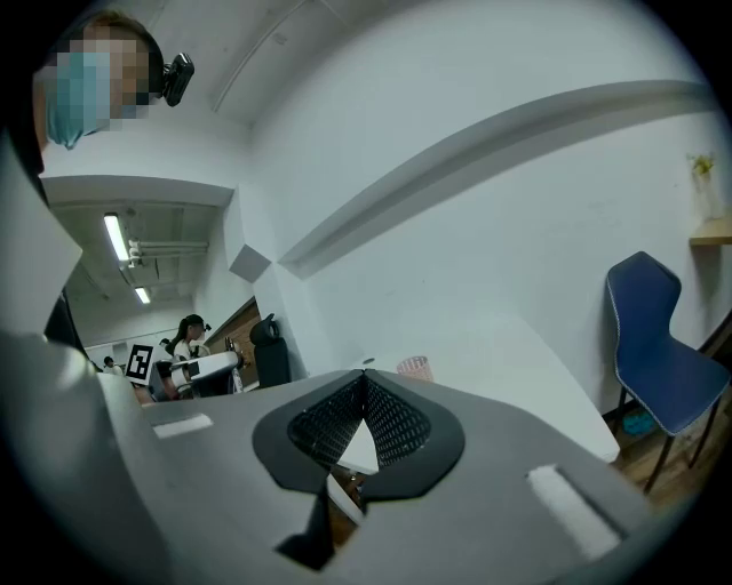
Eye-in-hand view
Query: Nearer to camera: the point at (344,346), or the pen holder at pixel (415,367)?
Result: It's the pen holder at pixel (415,367).
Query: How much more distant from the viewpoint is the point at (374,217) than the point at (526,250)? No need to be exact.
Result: Approximately 31cm.
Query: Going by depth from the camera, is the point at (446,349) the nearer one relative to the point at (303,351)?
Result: Yes.
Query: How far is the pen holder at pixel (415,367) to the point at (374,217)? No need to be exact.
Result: It comes to 69cm.
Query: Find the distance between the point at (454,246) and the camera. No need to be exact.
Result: About 65cm.
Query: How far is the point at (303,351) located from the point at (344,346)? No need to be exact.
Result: Around 25cm, point to point.
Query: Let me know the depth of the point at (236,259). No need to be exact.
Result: The camera is 102cm from the point at (236,259).
